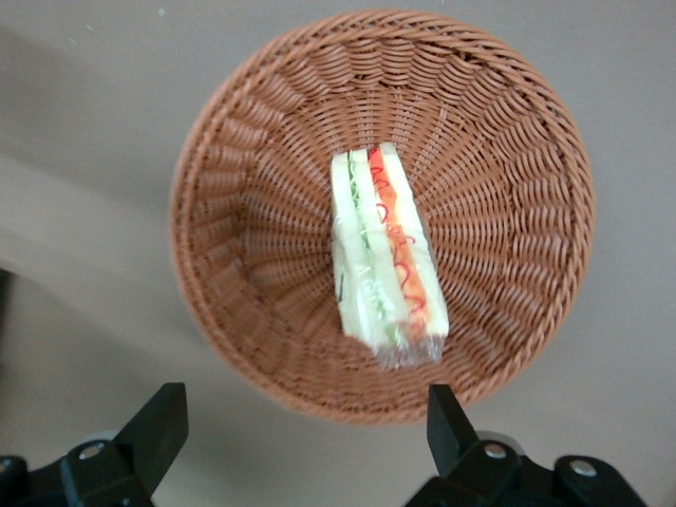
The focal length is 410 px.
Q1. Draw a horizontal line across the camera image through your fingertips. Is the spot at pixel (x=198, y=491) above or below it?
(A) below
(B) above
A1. (A) below

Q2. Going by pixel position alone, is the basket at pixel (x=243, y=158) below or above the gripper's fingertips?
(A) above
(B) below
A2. (A) above

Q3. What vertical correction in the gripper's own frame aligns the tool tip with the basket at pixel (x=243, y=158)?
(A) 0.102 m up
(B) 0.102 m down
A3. (A) 0.102 m up

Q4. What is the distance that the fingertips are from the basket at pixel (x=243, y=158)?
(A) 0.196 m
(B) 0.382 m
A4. (A) 0.196 m

